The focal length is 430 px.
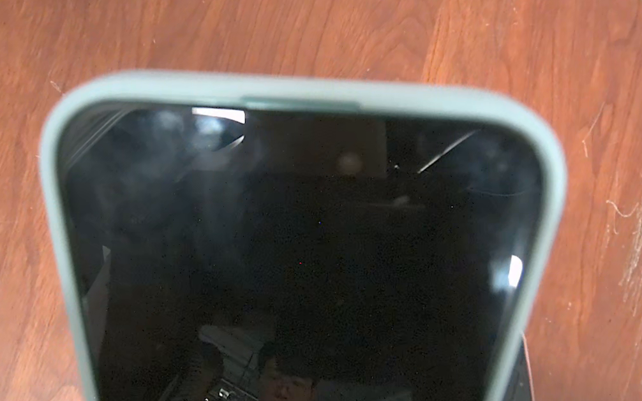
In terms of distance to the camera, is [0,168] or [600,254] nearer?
[0,168]

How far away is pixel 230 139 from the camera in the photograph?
0.203ft

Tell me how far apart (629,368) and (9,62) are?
0.507 m

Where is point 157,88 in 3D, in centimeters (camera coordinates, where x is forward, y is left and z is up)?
(5.9, 2.3, 1.5)

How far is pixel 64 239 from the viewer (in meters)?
0.063

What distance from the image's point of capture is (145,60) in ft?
0.782

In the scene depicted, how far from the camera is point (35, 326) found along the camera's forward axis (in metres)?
0.216

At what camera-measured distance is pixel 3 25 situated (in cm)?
21.1

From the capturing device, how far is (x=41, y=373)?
0.711 feet

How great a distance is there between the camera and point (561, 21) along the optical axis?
0.363 m

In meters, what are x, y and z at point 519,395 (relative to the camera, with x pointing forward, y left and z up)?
(0.335, -0.147, -0.138)

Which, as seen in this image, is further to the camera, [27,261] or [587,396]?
[587,396]

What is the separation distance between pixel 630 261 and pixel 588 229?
0.056 metres

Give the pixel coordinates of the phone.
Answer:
[298, 279]

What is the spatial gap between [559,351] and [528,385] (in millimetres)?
45

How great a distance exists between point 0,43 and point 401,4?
0.807 ft

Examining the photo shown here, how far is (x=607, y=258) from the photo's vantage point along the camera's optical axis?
0.383 metres

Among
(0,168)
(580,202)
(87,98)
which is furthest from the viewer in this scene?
(580,202)
